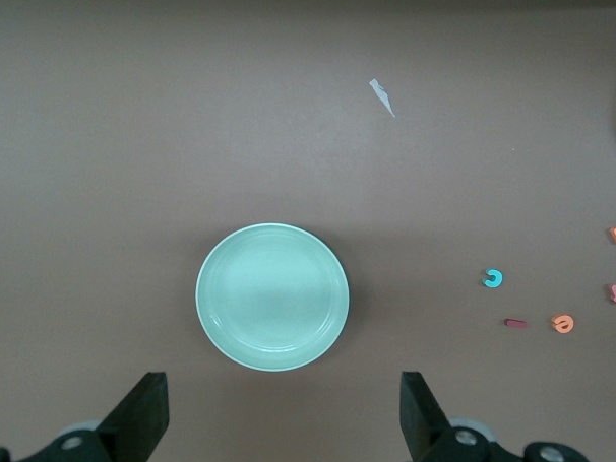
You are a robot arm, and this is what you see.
(1) What's the straight distance from point (300,255) over to point (346,61)?
[a] 0.126 m
[b] 0.253 m
Solution: b
(2) How far is point (376,93) from point (405,139)?
[a] 0.068 m
[b] 0.175 m
[c] 0.109 m
Solution: a
(3) Quick check: how far is point (148,225) from point (515,219)?
[a] 0.192 m
[b] 0.306 m
[c] 0.485 m
[d] 0.121 m
Solution: c
